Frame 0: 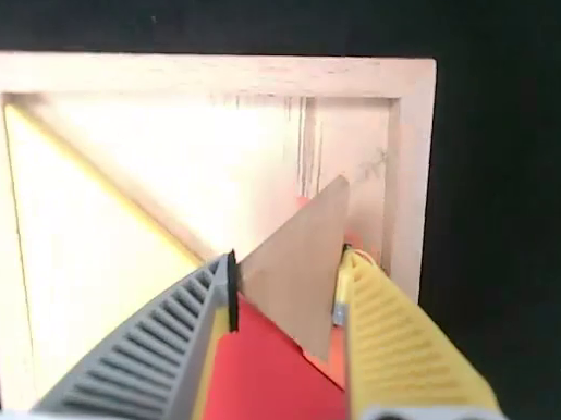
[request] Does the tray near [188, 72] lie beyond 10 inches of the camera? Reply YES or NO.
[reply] NO.
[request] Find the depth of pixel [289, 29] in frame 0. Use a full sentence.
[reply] The camera is separated from pixel [289, 29] in frame 0 by 5.1 inches.
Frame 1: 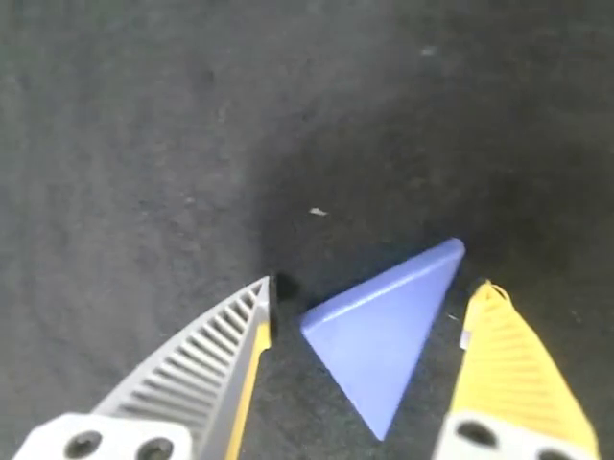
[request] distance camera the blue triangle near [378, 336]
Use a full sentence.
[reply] The blue triangle near [378, 336] has a depth from the camera of 4.7 inches.
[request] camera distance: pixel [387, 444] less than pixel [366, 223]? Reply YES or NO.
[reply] NO.
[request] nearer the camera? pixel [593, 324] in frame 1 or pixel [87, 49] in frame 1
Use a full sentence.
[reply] Comparing pixel [593, 324] in frame 1 and pixel [87, 49] in frame 1, the smaller distance from the camera belongs to pixel [87, 49] in frame 1.
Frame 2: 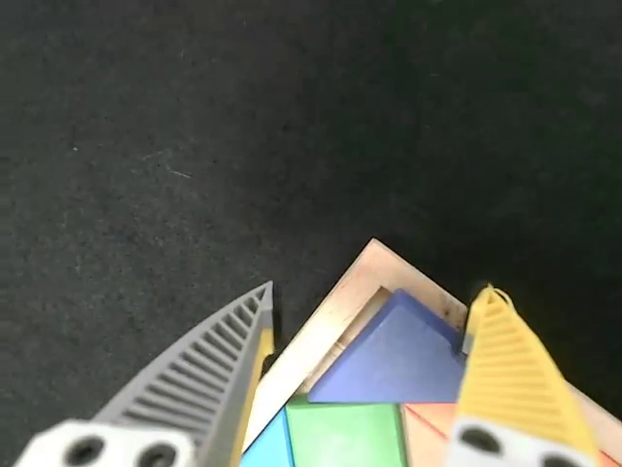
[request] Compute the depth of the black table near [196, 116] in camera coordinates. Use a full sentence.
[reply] The camera is separated from the black table near [196, 116] by 5.1 inches.
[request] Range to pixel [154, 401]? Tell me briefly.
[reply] Pixel [154, 401] lies at roughly 3.3 inches from the camera.
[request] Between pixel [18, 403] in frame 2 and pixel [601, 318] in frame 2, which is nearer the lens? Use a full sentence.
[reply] Between pixel [18, 403] in frame 2 and pixel [601, 318] in frame 2, the nearer to the camera turns out to be pixel [601, 318] in frame 2.
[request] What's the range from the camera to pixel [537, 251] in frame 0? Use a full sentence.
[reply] The image puts pixel [537, 251] in frame 0 at a depth of 6.2 inches.
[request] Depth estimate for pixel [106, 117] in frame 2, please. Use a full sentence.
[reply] Pixel [106, 117] in frame 2 lies at roughly 5.3 inches from the camera.
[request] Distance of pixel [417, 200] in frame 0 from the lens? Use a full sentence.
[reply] The z-distance from the camera to pixel [417, 200] in frame 0 is 5.6 inches.
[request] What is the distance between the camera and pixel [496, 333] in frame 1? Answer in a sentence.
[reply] The distance from the camera to pixel [496, 333] in frame 1 comes out to 4.0 inches.
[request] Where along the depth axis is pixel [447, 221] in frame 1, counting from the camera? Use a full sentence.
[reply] From the lens, pixel [447, 221] in frame 1 is about 4.4 inches away.
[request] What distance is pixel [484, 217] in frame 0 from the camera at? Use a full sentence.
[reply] Looking through the camera, pixel [484, 217] in frame 0 is about 6.0 inches away.
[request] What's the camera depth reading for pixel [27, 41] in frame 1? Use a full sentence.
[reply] By my estimate, pixel [27, 41] in frame 1 is 3.9 inches from the camera.
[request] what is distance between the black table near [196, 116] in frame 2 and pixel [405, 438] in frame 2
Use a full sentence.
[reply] The vector from the black table near [196, 116] in frame 2 to pixel [405, 438] in frame 2 has a length of 4.4 inches.
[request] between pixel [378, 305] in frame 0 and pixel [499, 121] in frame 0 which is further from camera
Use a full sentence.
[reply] Between pixel [378, 305] in frame 0 and pixel [499, 121] in frame 0, the object deeper in the scene is pixel [499, 121] in frame 0.
